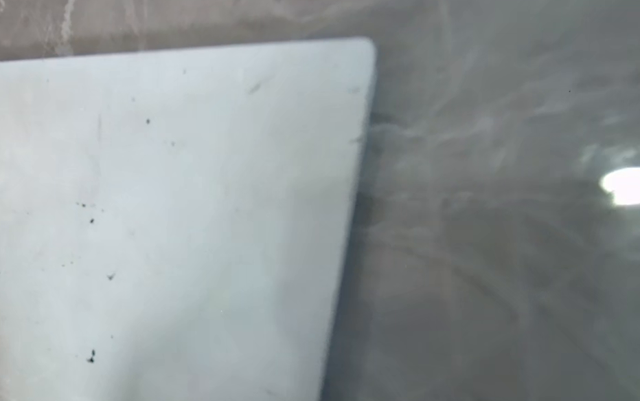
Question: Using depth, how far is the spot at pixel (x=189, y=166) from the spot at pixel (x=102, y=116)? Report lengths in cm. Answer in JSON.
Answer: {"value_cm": 3.2}

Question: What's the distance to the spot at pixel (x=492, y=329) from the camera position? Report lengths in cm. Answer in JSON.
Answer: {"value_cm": 9.1}

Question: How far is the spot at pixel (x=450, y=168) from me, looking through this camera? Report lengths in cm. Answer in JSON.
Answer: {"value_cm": 9.6}

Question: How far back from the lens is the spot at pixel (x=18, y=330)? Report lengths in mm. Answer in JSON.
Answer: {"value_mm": 124}

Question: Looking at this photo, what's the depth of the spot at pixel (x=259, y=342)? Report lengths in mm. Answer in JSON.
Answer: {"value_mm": 102}

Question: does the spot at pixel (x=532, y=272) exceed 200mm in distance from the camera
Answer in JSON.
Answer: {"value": false}

